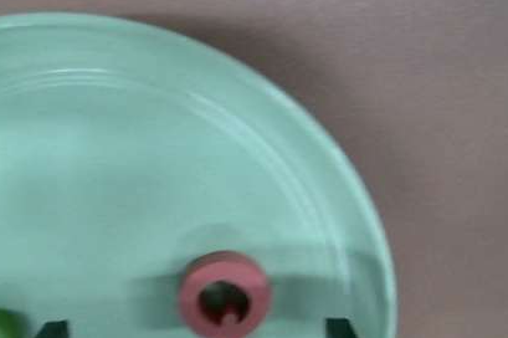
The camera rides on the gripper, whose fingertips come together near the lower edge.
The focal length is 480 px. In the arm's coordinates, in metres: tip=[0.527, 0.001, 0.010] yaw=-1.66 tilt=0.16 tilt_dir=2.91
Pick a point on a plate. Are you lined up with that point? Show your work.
Plate: at (40, 167)
Spot straight below the gripper: (198, 324)
Error right in the picture ≈ -0.052 m
Error up in the picture ≈ 0.056 m
Picture right, in the arm's axes = (cos(yaw), sin(yaw)) = (cos(-1.66), sin(-1.66)) = (-0.089, -0.996)
Picture up, in the arm's axes = (-sin(yaw), cos(yaw)) = (0.996, -0.089)
Move = error right * picture right + error up * picture up = -0.052 * (-0.089, -0.996) + 0.056 * (0.996, -0.089) = (0.060, 0.047) m
New position = tip + move = (0.527, 0.001) + (0.060, 0.047) = (0.587, 0.048) m
Length of the move = sqrt(0.060^2 + 0.047^2) = 0.076 m
Lined up (within 0.02 m)? 0.076 >= 0.02, so no
